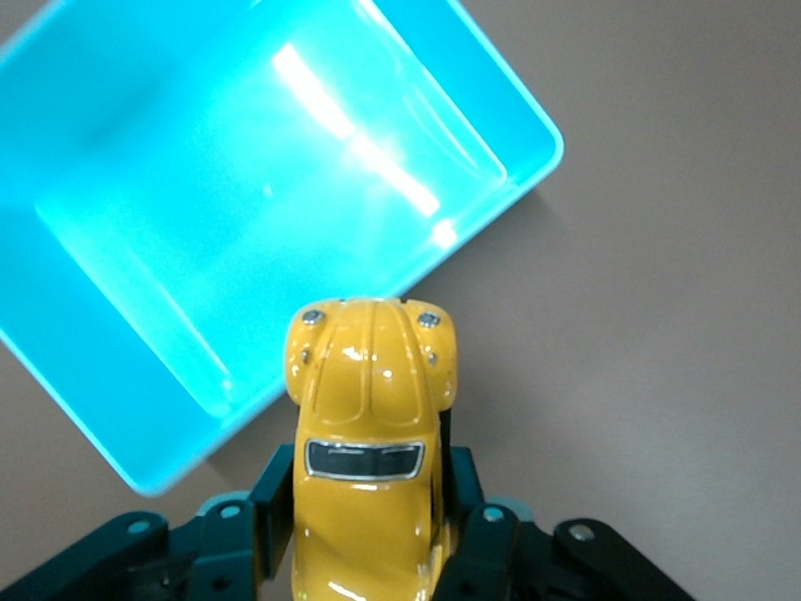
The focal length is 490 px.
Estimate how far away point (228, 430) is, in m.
0.293
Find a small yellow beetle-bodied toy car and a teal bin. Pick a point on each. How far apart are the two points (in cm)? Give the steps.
Small yellow beetle-bodied toy car: at (371, 363), depth ≈ 12.8 cm
Teal bin: at (220, 165), depth ≈ 36.9 cm
Gap in the image plane ≈ 17.9 cm
Depth gap = 36.9 - 12.8 = 24.1 cm
Straight-line distance = sqrt(gap in the image plane^2 + depth gap^2) = sqrt(17.9^2 + 24.1^2) = 30.0 cm
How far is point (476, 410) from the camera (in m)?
0.382
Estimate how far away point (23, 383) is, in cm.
38.8
